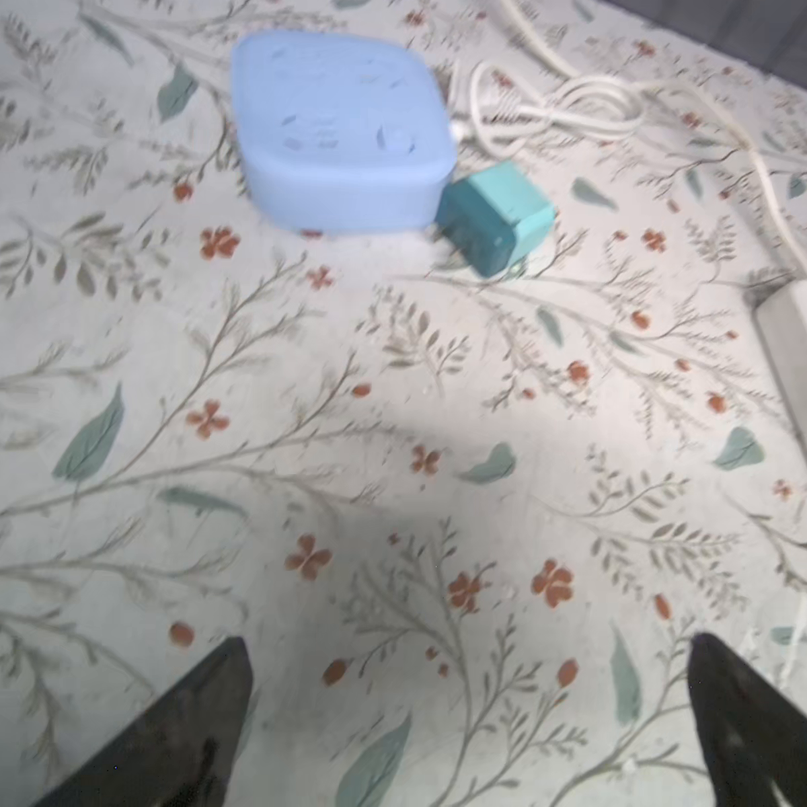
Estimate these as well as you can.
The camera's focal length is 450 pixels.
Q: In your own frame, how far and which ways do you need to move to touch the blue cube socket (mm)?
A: left by 55 / up by 98 / forward by 170
